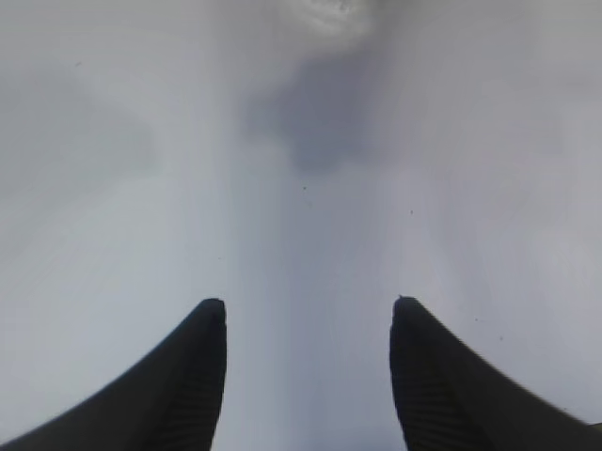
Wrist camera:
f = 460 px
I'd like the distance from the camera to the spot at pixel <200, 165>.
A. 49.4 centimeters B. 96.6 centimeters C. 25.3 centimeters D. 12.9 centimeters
C.

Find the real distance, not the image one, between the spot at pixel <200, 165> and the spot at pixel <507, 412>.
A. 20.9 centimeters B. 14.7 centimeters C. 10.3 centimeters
A.

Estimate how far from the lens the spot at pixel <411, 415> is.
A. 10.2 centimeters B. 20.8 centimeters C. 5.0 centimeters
A.

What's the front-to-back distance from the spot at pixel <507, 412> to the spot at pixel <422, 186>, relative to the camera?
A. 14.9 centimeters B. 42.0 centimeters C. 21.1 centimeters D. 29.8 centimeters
C.

